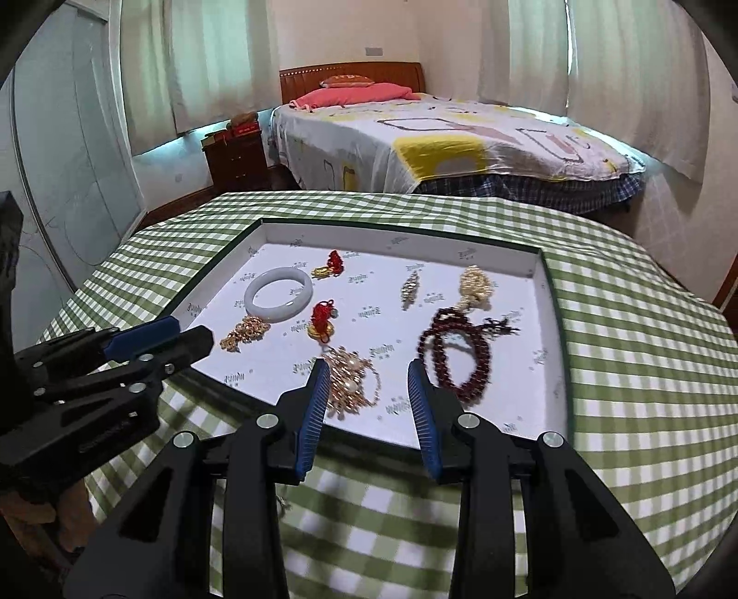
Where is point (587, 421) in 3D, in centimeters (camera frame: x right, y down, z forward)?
(15.9, 9.0, 14.7)

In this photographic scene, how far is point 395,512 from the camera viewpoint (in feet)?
0.42

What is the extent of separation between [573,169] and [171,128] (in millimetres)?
2546

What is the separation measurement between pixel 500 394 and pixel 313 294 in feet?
0.61

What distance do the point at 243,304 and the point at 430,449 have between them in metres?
0.24

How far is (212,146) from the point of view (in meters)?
1.62

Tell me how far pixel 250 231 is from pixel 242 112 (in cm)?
220.7

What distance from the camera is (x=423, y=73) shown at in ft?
6.92

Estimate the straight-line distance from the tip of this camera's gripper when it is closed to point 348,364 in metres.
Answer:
0.07

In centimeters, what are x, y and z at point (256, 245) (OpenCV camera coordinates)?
(-14.1, -6.5, 33.3)

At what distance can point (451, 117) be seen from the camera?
31.94 inches

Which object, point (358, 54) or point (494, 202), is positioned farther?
point (358, 54)

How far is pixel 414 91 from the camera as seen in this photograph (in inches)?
86.11

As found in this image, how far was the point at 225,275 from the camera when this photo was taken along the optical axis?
11.45 inches

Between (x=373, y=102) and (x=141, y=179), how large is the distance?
6.707ft

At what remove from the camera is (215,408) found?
0.18 m

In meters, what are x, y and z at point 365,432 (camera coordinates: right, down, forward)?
(-0.002, 0.086, 0.166)

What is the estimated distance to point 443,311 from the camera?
0.21 metres

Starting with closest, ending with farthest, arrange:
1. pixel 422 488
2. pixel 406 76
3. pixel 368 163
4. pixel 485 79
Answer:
pixel 422 488, pixel 368 163, pixel 485 79, pixel 406 76

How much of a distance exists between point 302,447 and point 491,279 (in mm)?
246

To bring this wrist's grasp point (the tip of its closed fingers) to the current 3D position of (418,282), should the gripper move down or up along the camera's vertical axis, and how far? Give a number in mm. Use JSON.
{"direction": "up", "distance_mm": 51}

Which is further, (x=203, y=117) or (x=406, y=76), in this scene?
(x=406, y=76)

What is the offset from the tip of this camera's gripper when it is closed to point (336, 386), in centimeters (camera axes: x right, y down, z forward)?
(-2.3, 2.4, 5.7)

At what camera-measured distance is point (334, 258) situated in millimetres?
285

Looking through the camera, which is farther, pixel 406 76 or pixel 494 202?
pixel 406 76

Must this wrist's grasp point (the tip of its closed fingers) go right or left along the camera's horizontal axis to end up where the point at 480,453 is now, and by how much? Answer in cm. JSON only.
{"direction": "right", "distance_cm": 2.8}

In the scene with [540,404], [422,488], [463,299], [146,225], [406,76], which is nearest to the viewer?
[422,488]
